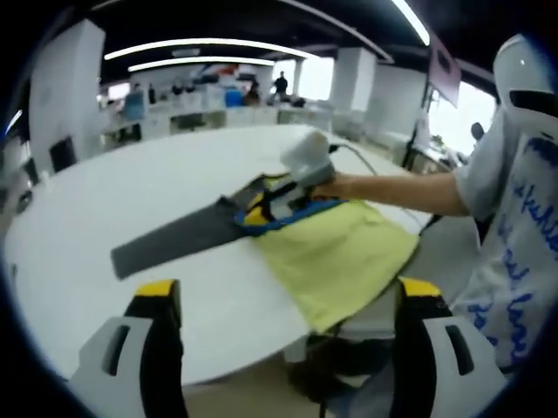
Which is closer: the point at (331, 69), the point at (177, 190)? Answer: point at (177, 190)
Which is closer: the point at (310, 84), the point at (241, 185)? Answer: point at (241, 185)
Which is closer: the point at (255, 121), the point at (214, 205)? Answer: point at (214, 205)
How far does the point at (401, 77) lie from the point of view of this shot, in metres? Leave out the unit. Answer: 3.16
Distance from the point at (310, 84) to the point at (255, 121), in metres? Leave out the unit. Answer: 3.46
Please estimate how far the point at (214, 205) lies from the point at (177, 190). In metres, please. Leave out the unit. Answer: 0.14
